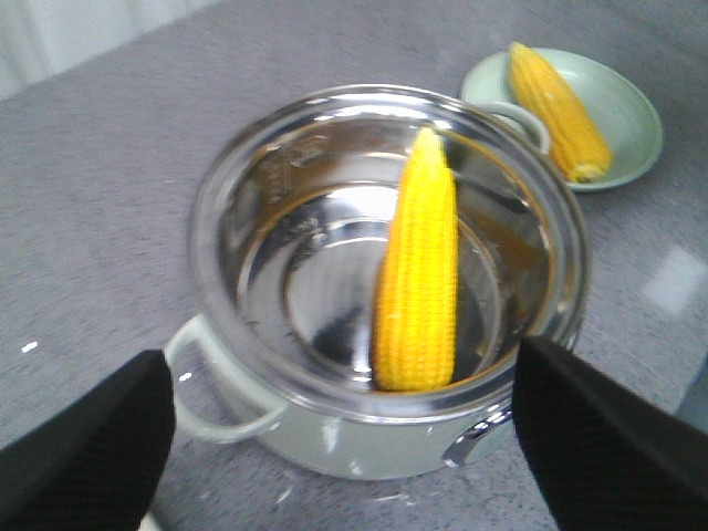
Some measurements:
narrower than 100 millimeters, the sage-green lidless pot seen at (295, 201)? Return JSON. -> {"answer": false}
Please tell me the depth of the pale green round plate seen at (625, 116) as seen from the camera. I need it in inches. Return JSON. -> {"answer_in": 22.0}
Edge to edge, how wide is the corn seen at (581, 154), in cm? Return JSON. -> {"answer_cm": 4.3}
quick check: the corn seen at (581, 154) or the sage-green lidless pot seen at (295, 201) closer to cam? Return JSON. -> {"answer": "sage-green lidless pot"}
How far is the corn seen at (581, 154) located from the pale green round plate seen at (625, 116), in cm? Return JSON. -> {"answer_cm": 11.5}
